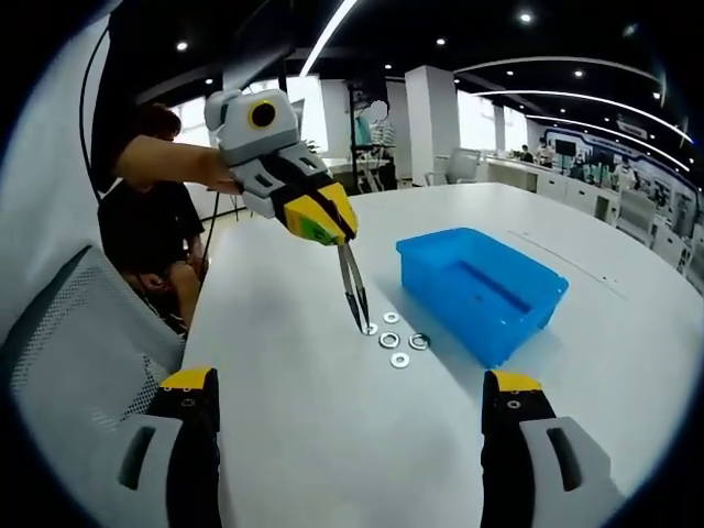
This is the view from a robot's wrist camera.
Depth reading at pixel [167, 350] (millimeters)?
about 184 millimetres
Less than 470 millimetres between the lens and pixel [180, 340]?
yes
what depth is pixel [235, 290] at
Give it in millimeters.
about 293 millimetres
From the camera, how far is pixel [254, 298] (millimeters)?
about 276 millimetres
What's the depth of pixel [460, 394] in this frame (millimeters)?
about 143 millimetres
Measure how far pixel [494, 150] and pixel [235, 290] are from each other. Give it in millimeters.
about 6283 millimetres
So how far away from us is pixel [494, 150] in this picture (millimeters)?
about 4437 millimetres
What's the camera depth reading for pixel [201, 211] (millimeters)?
about 3676 millimetres
